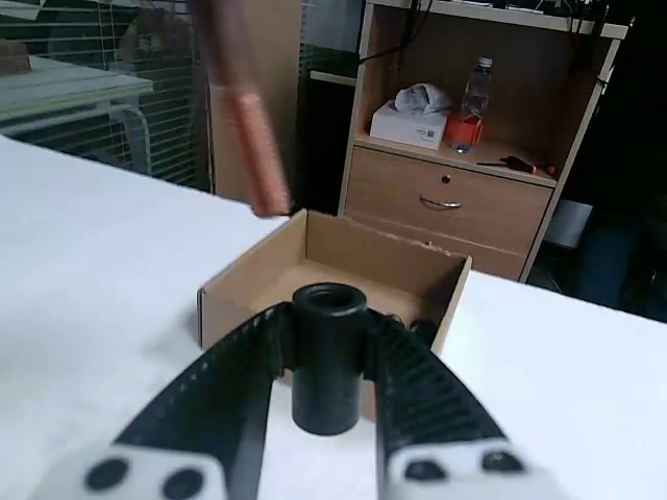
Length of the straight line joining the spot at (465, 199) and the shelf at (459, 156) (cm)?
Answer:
10.7
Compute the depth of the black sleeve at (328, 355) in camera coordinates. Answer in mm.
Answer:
123
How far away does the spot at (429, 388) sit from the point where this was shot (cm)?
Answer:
9.7
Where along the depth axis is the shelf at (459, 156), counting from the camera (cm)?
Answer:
116.9
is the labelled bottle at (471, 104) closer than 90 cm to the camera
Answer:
No.
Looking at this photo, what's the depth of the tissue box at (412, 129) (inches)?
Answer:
47.1
